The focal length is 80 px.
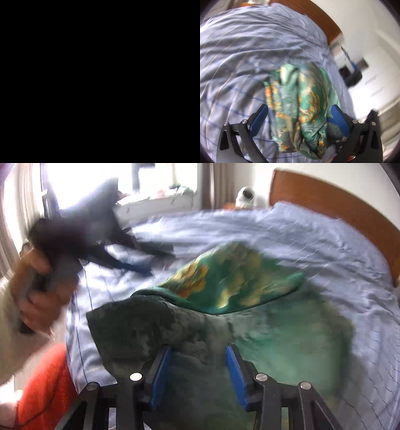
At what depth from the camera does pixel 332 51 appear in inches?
76.32

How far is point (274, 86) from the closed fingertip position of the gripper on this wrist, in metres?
0.117

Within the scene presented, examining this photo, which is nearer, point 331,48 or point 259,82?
point 259,82

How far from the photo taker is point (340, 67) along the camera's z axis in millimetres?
2020

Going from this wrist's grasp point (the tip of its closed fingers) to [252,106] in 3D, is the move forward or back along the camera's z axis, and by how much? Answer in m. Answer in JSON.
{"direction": "forward", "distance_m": 0.036}

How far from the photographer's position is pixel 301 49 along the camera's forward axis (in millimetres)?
524

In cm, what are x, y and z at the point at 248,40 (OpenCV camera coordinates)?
(-20.7, -17.1, 22.6)

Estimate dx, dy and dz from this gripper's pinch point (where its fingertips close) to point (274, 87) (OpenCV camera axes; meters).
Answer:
(-0.074, -0.022, 0.086)

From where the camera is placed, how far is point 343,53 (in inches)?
64.36

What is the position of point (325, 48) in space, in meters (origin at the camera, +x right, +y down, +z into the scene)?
(0.510, -0.680, 1.353)

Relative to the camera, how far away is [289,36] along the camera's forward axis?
0.527 m

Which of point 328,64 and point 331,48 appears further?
point 331,48

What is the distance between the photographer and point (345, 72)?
2.225 m

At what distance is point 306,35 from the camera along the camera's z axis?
927 mm

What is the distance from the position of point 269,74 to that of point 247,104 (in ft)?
0.417

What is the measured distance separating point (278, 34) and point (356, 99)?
2752 millimetres

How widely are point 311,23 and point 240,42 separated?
4.688ft

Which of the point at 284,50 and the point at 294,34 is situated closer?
the point at 284,50

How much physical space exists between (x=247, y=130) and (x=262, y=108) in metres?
0.041

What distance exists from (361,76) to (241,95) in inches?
110.81

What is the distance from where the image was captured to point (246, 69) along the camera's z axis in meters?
0.189

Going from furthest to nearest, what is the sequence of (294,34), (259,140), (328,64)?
(328,64), (294,34), (259,140)

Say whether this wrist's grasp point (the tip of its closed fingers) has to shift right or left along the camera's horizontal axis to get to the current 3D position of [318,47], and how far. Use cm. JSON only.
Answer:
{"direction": "right", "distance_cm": 25.2}

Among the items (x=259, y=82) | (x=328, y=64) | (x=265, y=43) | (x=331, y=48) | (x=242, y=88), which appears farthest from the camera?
(x=331, y=48)

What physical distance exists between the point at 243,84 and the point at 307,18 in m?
1.577

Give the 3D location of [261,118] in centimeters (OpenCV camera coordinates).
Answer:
(-5.0, 4.6, 8.3)

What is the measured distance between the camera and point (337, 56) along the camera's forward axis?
1.726 metres
